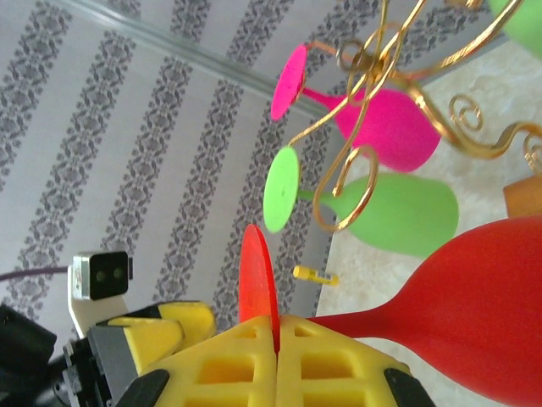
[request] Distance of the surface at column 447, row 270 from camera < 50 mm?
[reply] No.
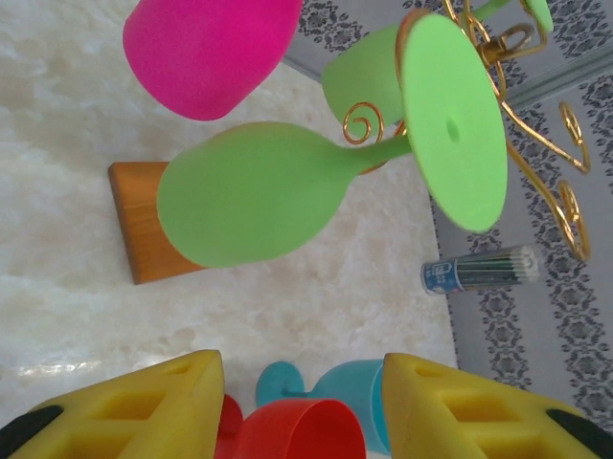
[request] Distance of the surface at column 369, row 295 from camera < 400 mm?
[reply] No.
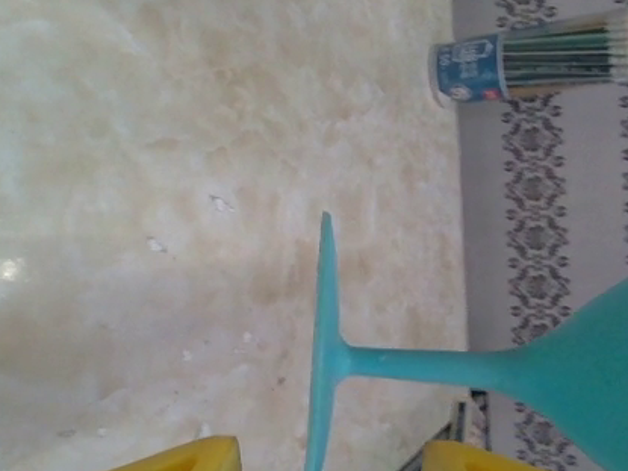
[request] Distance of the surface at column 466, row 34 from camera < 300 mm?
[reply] No.
